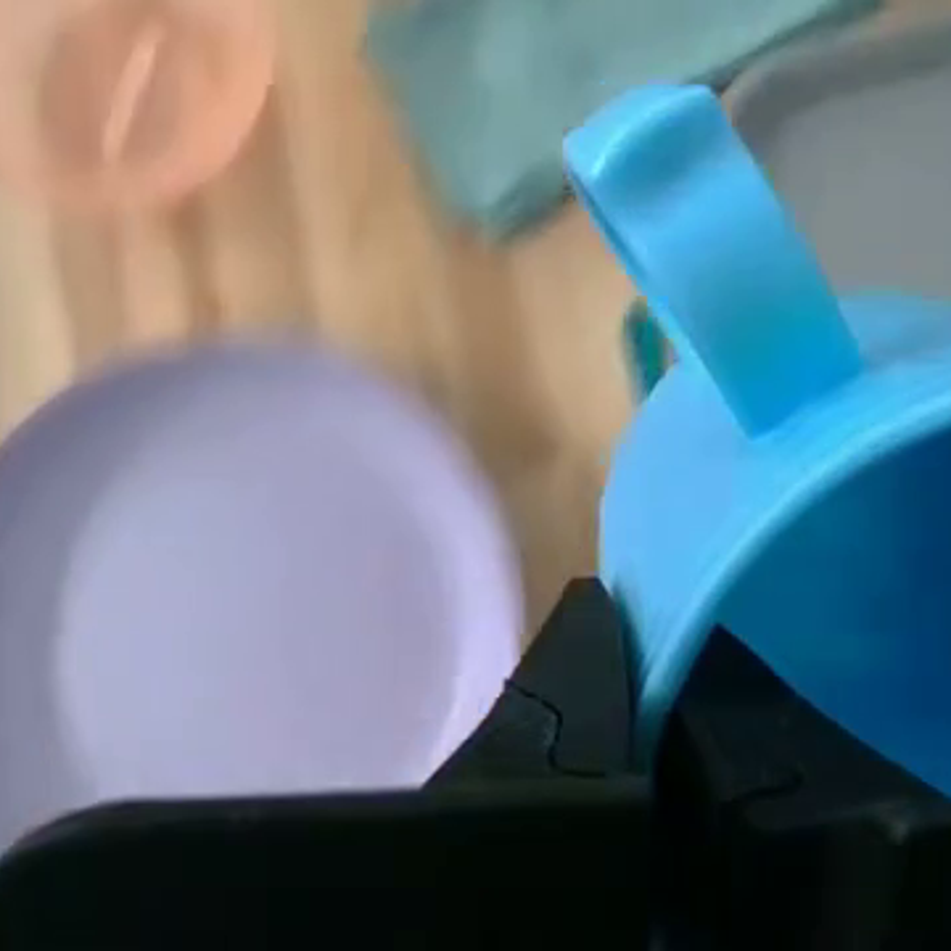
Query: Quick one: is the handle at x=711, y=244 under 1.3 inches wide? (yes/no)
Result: yes
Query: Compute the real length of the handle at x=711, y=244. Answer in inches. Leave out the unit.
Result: 1.3
